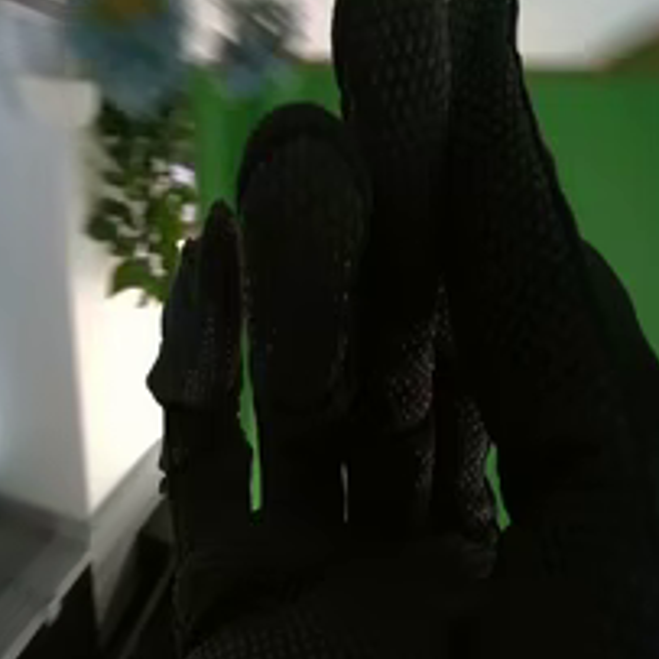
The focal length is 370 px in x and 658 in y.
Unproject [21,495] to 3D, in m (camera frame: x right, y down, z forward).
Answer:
(-2.421, 0.731, 2.860)

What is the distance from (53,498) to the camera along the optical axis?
111.17 inches

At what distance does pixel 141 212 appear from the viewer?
2471 millimetres

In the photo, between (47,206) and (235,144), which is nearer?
(235,144)

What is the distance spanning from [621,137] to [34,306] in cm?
332.1

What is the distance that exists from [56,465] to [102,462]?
1.257 ft

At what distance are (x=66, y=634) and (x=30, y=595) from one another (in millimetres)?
302

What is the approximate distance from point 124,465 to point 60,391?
54.5 centimetres

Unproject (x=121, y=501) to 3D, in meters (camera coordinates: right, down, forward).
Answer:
(-1.610, 0.750, 2.834)

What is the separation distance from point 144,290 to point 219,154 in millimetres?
1660

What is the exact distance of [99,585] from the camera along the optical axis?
8.927 feet

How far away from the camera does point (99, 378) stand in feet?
8.752

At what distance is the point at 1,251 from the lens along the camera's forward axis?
254.3 cm

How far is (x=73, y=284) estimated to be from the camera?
2.498m

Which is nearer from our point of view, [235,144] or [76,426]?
[235,144]

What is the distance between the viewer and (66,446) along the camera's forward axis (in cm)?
271.6

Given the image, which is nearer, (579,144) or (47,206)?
(579,144)

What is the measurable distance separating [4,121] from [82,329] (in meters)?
0.889

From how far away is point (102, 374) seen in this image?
105.52 inches

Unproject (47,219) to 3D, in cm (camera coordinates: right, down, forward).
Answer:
(-192.5, -42.4, 246.1)

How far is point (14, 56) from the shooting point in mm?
2277
